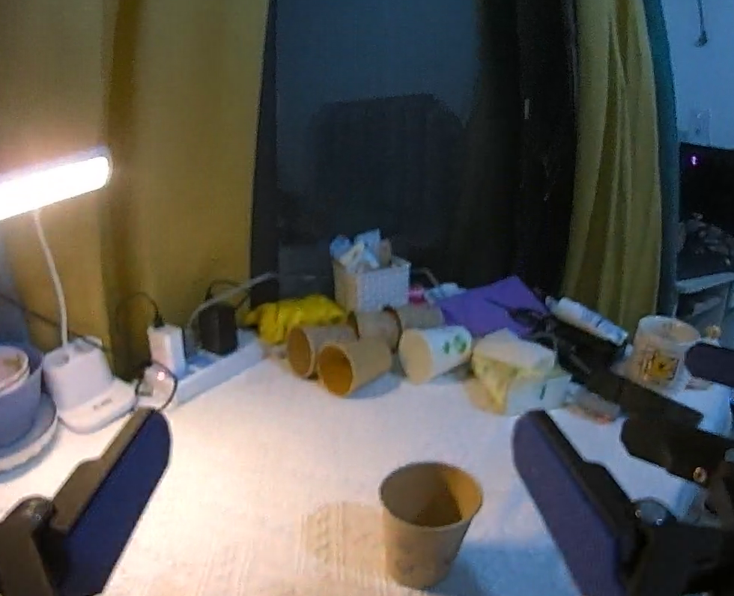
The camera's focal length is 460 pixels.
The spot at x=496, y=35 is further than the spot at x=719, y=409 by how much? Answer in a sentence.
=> The spot at x=496, y=35 is 661 mm farther back.
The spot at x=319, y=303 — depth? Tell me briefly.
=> Depth: 707 mm.
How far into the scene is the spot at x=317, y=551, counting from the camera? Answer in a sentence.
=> It's about 332 mm away.
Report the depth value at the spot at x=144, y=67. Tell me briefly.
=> Around 449 mm.
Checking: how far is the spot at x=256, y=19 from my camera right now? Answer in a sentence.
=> The camera is 504 mm from the spot at x=256, y=19.
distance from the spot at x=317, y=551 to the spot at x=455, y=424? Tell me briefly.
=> Around 233 mm.
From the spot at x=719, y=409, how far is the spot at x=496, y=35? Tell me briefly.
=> Approximately 1125 mm.
